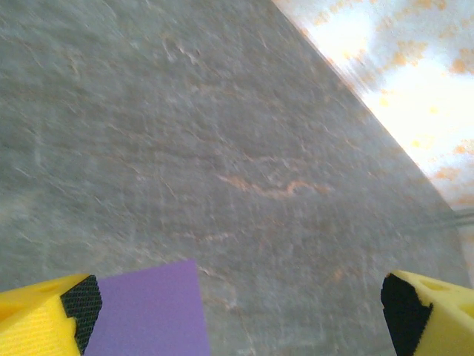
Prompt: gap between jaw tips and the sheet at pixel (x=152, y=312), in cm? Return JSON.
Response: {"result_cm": 11.3}

